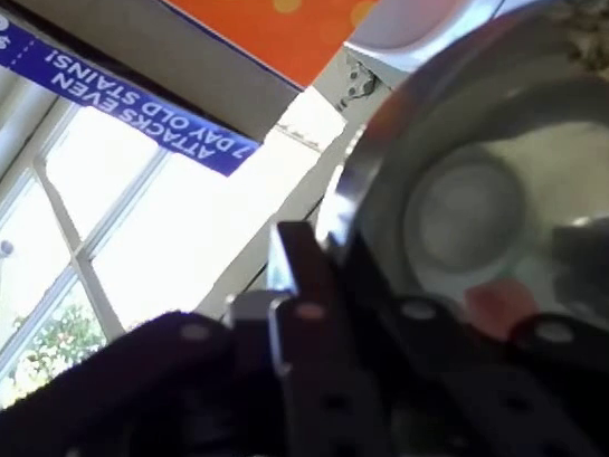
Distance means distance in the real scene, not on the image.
<question>Report the point-to-point distance between the spot at pixel (60, 226) and the spot at pixel (529, 420). Tell me briefly.</question>
<answer>Best guess: 1.3 m.</answer>
<question>which one is more distant the spot at pixel (26, 238) or the spot at pixel (60, 226)
Answer in a sentence.</question>
<answer>The more distant is the spot at pixel (26, 238).</answer>
<question>Find the depth of the spot at pixel (56, 287). Tell me briefly.</question>
<answer>Roughly 1.4 m from the viewpoint.</answer>
<question>i need the depth for the spot at pixel (529, 420)
Tell me briefly.</question>
<answer>0.1 m, roughly.</answer>
<question>I'd like to know the distance between the spot at pixel (324, 431) and the spot at pixel (26, 238). Tell me briefly.</question>
<answer>Around 1.7 m.</answer>
<question>How far is it from the spot at pixel (481, 153) over to the spot at pixel (56, 287)? Tell me briefly.</question>
<answer>Best guess: 1.3 m.</answer>
